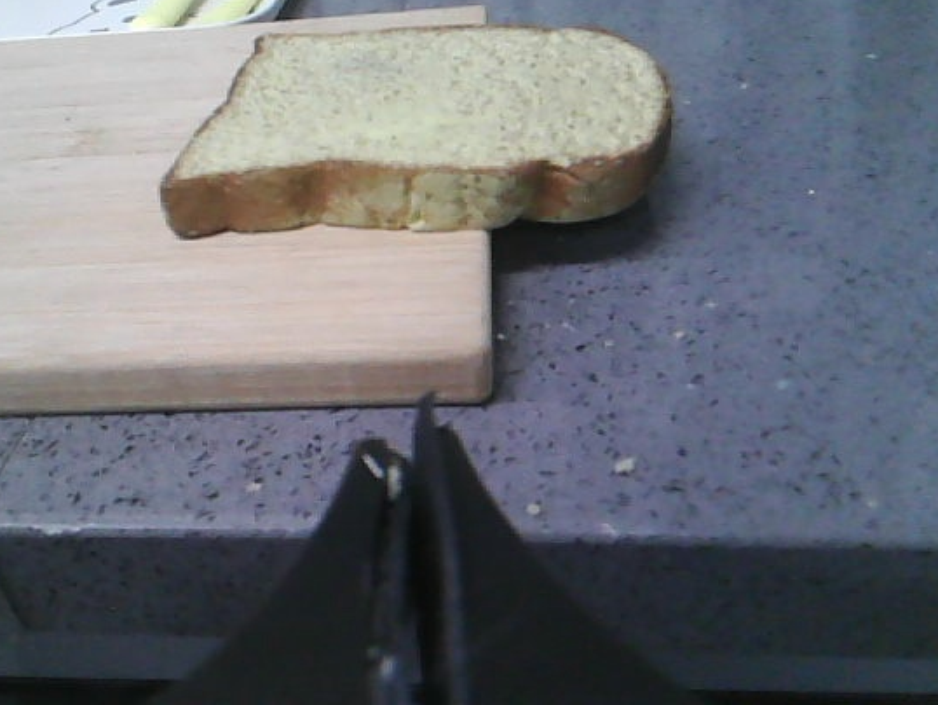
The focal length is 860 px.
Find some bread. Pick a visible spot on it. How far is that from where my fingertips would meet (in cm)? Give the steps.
Where the fingertips would meet: at (414, 501), depth ≈ 11.7 cm
Bread: at (433, 121), depth ≈ 26.1 cm
Ahead = object depth − fingertip depth = 26.1 − 11.7 = 14.4 cm
Right of the fingertips ≈ 1.0 cm
Down from the fingertips ≈ -7.6 cm
Straight-line distance = √(ahead² + right² + down²) = √(14.4² + 1.0² + (-7.6)²) = 16.3 cm
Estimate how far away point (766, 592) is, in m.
0.17
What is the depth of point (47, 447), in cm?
20.6
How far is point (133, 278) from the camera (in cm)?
23.5
